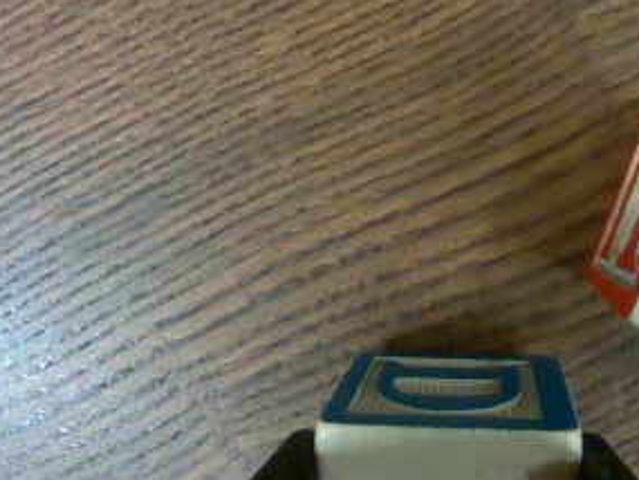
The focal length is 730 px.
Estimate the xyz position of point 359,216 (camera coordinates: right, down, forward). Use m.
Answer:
(0.007, -0.004, 0.111)

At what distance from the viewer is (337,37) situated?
109 millimetres

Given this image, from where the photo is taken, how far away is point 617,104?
10.2 centimetres

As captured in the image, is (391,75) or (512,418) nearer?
(512,418)

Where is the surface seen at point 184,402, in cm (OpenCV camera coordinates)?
(-2.0, 2.5, 12.0)

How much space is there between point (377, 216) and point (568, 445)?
4.6 centimetres

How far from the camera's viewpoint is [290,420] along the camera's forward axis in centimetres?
11.7

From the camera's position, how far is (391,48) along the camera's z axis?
10.8 centimetres

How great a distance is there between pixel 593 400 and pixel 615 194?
3.2 centimetres

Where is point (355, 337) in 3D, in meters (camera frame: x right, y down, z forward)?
(0.006, 0.015, 0.114)

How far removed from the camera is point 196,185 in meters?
0.116

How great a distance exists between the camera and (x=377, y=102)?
0.358 feet

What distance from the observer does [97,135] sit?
11.7cm

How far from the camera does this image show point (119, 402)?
0.399 feet

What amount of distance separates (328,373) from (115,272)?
3.6cm

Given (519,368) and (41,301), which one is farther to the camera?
(41,301)

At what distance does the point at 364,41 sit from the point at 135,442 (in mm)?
72

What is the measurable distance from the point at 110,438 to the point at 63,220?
0.114 feet

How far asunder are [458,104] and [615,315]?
0.040 metres

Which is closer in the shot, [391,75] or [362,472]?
[362,472]

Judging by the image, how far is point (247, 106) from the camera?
113 millimetres
